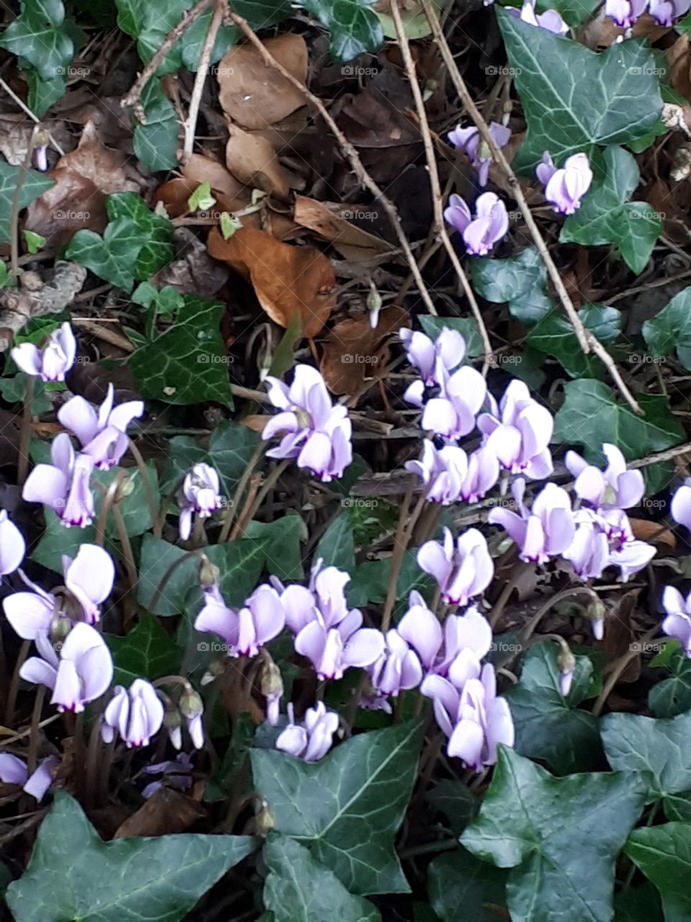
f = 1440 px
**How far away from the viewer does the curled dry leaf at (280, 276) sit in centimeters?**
67.5cm

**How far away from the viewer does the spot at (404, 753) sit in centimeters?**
49.8cm

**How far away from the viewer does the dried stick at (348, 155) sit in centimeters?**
65.8cm

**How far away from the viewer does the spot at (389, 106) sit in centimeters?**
71.8cm

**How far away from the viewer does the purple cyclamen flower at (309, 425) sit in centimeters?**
53.0cm

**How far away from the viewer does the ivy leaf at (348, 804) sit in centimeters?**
49.4cm

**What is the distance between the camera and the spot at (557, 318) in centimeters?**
66.4cm

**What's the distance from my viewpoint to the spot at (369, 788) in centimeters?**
49.7cm

